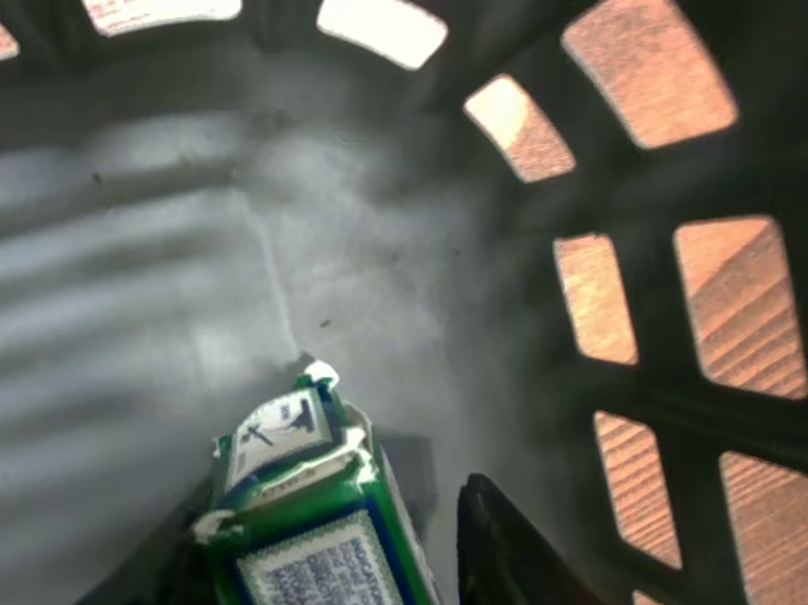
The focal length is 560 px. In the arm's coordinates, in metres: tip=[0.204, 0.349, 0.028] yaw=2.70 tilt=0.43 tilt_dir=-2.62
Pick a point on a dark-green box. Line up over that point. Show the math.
Dark-green box: pixel (306, 533)
Spot straight below the gripper: (343, 506)
Offset right in the picture ≈ -0.009 m
Offset up in the picture ≈ 0.006 m (measured in the arm's xy plane; from this camera angle, the point appears below the landing spot)
Picture right, in the arm's axes = (cos(yaw), sin(yaw)) = (cos(2.70), sin(2.70)) = (-0.904, 0.427)
Picture up, in the arm's axes = (-sin(yaw), cos(yaw)) = (-0.427, -0.904)
Move = offset right × picture right + offset up × picture up = -0.009 × (-0.904, 0.427) + 0.006 × (-0.427, -0.904) = (0.006, -0.009) m
Target = tip + move = (0.204, 0.349) + (0.006, -0.009) = (0.210, 0.340) m
Length of the move = √(0.006² + (-0.009)²) = 0.011 m
Lined up before moving (within 0.02 m)? 0.011 < 0.02, so yes
